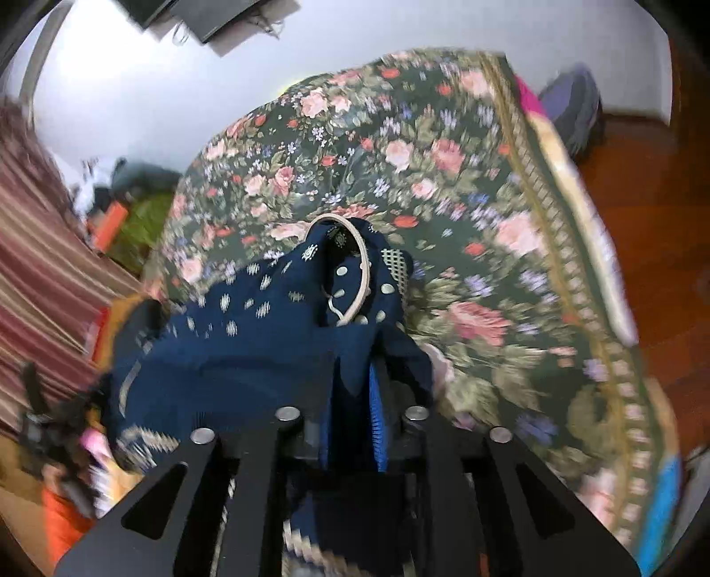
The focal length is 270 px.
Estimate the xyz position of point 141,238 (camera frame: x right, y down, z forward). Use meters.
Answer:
(-1.152, -0.309, 1.198)

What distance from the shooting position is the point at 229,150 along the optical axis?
47.4cm

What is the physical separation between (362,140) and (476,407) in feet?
1.205

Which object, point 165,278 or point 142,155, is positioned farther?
point 142,155

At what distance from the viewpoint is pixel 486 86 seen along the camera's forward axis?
0.285 meters

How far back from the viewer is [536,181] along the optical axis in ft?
0.879

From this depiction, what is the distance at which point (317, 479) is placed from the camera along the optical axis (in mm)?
62

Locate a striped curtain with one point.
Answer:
[40,249]

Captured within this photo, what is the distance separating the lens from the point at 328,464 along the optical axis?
0.213 feet

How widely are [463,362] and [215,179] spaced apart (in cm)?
52.9

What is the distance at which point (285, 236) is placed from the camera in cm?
30.2

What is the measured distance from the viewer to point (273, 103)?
0.411 metres

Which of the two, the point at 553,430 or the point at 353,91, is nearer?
the point at 553,430

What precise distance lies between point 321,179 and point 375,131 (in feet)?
0.353

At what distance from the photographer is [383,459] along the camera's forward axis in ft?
0.215

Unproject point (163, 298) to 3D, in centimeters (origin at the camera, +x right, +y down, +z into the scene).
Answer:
(-36.1, 1.1, 45.4)

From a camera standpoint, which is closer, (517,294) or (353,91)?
(517,294)

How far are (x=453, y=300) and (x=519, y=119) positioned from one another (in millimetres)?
325
